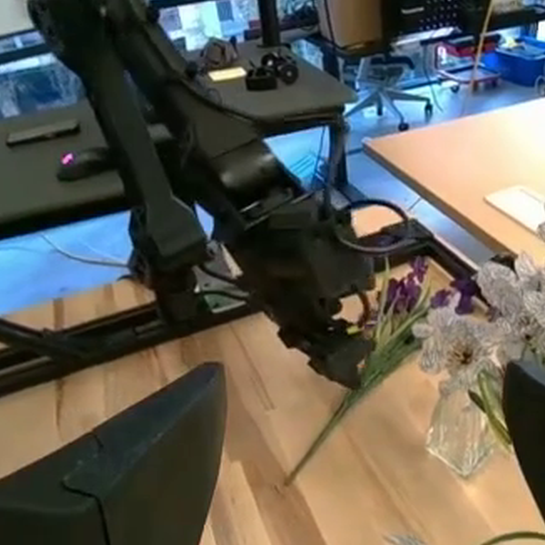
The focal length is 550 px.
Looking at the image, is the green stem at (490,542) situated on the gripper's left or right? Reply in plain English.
With the gripper as reference, the green stem at (490,542) sits to the right.

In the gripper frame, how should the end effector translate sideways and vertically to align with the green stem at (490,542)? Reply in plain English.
Aligning the claw with the green stem at (490,542) in the end effector's frame takes 0.132 meters right and 0.304 meters down.

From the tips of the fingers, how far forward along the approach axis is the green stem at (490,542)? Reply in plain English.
The fingertips would come level with the green stem at (490,542) after a forward move of 0.259 meters.

